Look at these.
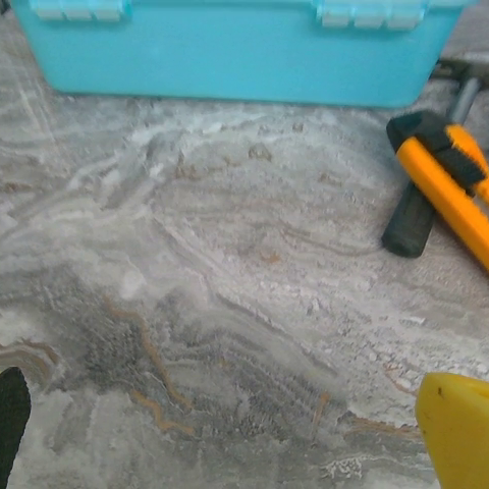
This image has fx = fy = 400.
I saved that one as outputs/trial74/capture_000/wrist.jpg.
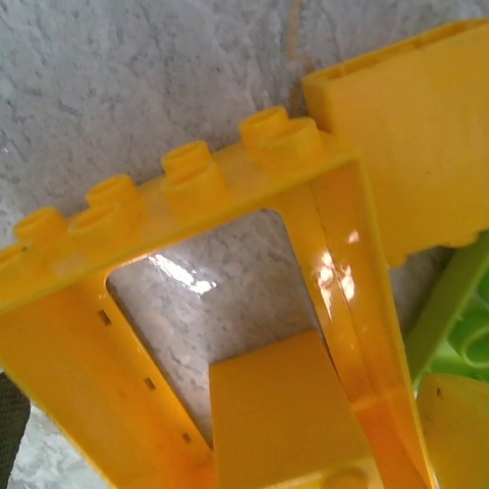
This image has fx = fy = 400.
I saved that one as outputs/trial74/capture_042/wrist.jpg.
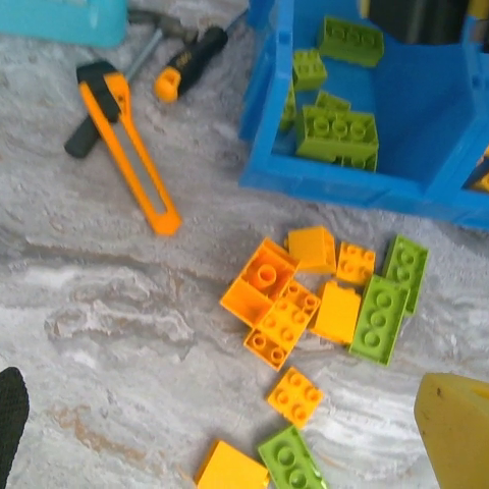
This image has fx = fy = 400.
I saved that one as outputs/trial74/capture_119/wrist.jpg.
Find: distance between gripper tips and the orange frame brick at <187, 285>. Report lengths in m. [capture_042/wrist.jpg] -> roughly 0.027 m
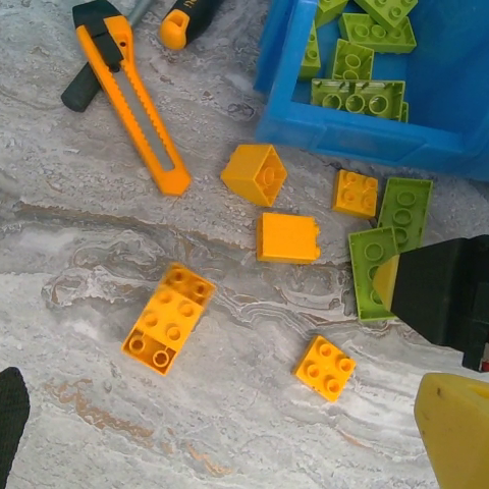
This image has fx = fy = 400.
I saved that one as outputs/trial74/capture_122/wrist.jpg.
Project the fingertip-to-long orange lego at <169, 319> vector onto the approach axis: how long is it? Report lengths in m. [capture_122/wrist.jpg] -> roughly 0.132 m
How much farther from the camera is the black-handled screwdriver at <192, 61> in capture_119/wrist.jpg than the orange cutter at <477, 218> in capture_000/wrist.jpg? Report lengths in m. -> 0.172 m
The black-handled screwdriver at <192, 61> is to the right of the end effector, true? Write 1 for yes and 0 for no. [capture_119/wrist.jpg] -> 0
